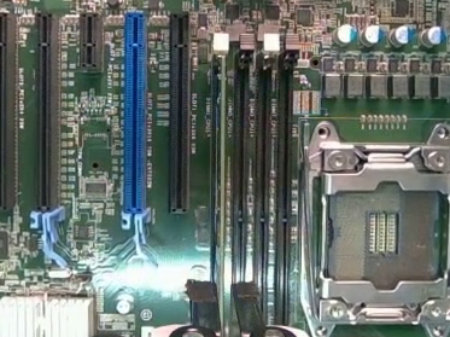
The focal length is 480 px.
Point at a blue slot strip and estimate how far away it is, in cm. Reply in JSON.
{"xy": [135, 67], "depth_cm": 21.7}
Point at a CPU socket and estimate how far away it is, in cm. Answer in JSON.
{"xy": [385, 247], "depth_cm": 22.4}
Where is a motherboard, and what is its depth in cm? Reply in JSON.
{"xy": [151, 111], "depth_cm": 22.5}
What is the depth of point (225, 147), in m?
0.224
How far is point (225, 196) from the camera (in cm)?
22.4
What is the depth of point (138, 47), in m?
0.217
